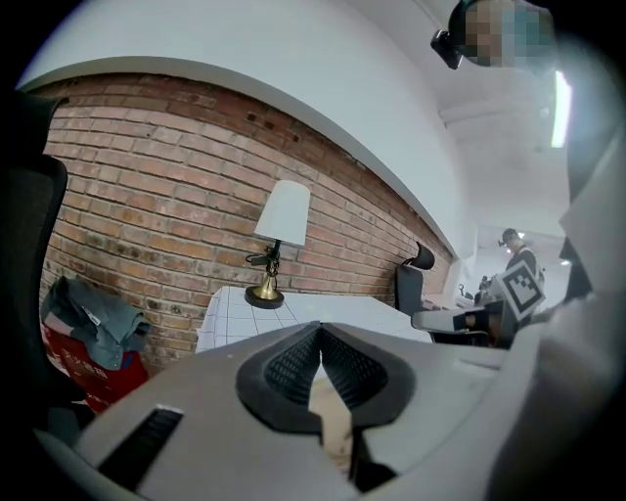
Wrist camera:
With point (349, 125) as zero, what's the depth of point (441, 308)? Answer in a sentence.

Behind point (349, 125), at a greater camera distance, sits point (441, 308), by 55.3 centimetres.

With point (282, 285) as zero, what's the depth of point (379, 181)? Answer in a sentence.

Behind point (282, 285), at a greater camera distance, sits point (379, 181), by 19.1 centimetres.

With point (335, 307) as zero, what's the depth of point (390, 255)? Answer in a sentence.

Behind point (335, 307), at a greater camera distance, sits point (390, 255), by 39.2 centimetres.

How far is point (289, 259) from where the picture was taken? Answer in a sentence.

The distance from the camera to point (289, 259) is 60.3 centimetres.

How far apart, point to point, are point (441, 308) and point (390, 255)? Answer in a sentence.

The actual distance between point (441, 308) and point (390, 255) is close to 77.6 centimetres.

